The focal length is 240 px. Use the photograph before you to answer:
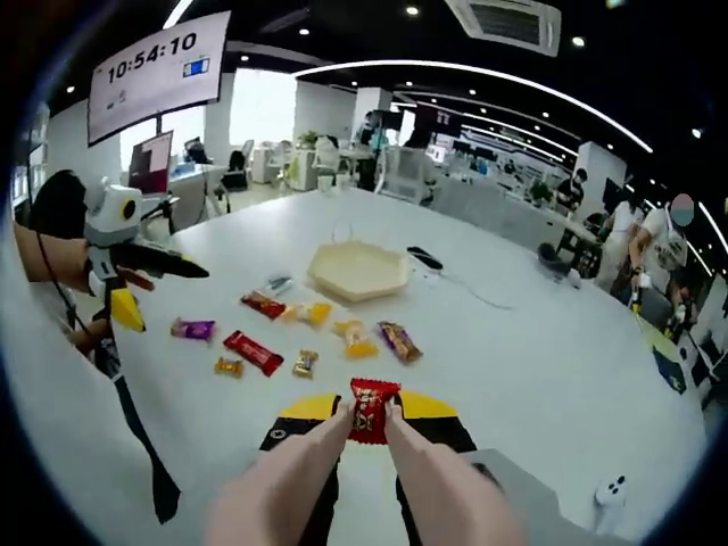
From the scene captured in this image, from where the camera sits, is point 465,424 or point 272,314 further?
point 272,314

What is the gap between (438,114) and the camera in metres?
2.303

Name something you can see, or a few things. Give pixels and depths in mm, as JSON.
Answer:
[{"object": "red wrapped candy", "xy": [370, 408], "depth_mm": 112}, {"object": "cream hexagonal container", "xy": [358, 271], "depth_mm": 526}, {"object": "red bar", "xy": [253, 352], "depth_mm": 302}]

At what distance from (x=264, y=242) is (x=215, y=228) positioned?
231mm

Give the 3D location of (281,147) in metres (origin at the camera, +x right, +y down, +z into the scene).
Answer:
(-1.648, -2.555, 3.821)

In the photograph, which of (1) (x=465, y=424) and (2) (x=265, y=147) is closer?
(1) (x=465, y=424)

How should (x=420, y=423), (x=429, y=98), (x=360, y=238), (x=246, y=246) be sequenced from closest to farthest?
(x=420, y=423)
(x=246, y=246)
(x=360, y=238)
(x=429, y=98)

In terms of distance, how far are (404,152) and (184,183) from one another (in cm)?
200.4

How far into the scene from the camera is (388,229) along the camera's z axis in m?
0.776

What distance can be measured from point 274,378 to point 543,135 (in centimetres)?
723.9

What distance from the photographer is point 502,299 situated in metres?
0.523

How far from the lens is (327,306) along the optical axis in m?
0.409

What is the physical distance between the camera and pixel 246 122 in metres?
3.765

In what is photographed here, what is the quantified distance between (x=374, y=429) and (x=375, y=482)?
0.545 feet

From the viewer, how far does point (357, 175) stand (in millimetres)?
3878

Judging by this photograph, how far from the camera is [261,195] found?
356.7cm

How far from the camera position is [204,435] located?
194 millimetres

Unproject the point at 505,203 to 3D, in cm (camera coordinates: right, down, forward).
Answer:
(65.7, -38.2, 97.9)
